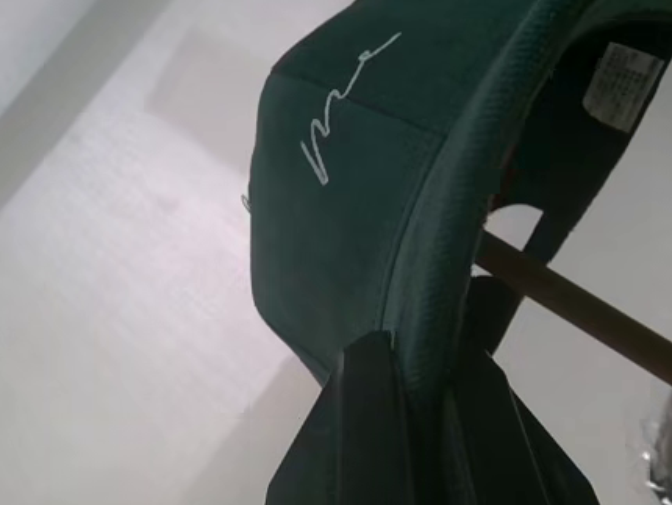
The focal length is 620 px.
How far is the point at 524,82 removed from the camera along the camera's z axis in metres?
0.083

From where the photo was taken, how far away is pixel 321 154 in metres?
0.166

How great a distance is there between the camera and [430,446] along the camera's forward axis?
76mm

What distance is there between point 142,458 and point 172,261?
0.738 feet

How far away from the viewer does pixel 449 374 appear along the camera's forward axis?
0.261 ft

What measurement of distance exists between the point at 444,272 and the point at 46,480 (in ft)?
2.386

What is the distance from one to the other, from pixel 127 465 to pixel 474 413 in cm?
68.3

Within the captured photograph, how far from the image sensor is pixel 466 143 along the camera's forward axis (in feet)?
0.277

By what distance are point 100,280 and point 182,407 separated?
0.182 metres

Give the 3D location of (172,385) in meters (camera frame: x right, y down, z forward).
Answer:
(-0.182, 0.150, 0.686)

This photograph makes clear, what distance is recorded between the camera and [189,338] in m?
0.698

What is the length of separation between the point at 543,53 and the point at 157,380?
0.670 m

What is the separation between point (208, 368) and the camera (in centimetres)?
68.6

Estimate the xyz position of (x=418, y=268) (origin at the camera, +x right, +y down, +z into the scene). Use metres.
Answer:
(0.011, 0.002, 0.085)

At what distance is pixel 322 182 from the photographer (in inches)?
6.43

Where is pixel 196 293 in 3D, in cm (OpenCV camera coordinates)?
(-16.0, 4.8, 71.1)

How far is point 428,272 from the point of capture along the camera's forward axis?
0.082 m

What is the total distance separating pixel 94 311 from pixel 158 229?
0.122m
